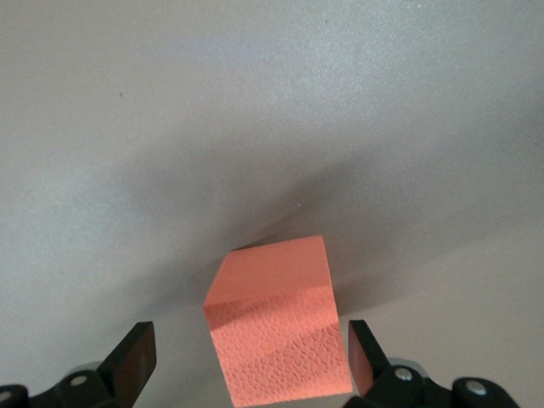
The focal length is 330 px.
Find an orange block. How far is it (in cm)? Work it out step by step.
Pixel: (270, 312)
Endpoints: (212, 337), (337, 312)
Apparent size = √((337 − 212)² + (337 − 312)²) = 127 px
Real size ≈ 5.8 cm
Depth = focal length × real size ÷ apparent size = 330 × 5.8 ÷ 127 = 15.1 cm
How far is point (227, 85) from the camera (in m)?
0.179
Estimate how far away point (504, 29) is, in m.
0.163
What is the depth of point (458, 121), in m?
0.177
